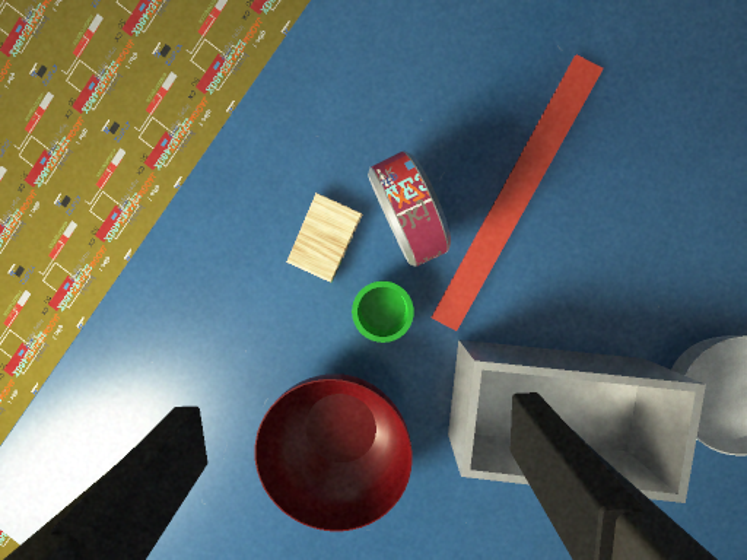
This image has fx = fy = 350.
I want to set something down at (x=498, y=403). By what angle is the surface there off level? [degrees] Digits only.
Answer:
0
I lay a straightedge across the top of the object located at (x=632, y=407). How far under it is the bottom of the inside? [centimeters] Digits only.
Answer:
6
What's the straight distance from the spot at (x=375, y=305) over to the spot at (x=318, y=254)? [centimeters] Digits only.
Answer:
7
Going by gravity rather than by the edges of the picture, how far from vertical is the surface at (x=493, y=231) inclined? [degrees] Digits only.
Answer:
90
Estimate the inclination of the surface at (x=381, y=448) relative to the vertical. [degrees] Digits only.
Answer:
57
